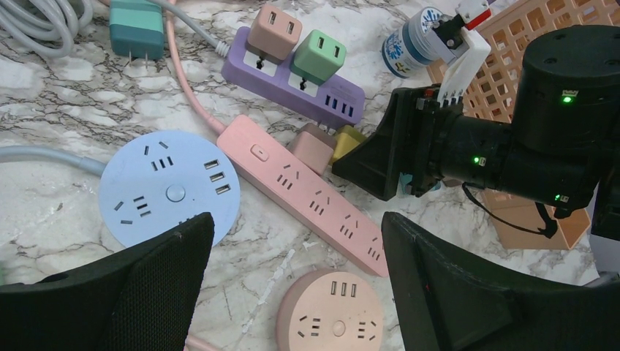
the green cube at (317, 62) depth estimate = 12.3 inches.
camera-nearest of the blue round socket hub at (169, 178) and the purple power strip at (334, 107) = The blue round socket hub.
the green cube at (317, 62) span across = 1.7 inches.
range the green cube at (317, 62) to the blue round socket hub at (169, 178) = 6.9 inches.
